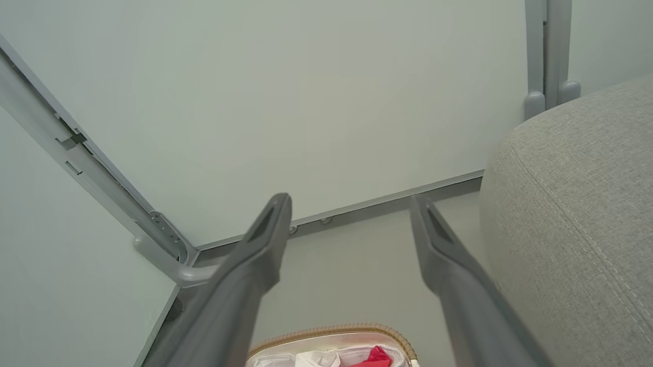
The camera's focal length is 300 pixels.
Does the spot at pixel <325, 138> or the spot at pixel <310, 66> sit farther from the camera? spot at pixel <325, 138>
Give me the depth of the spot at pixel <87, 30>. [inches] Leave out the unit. 22.1
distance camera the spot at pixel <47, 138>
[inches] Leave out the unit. 23.4
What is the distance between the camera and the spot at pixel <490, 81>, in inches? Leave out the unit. 22.7
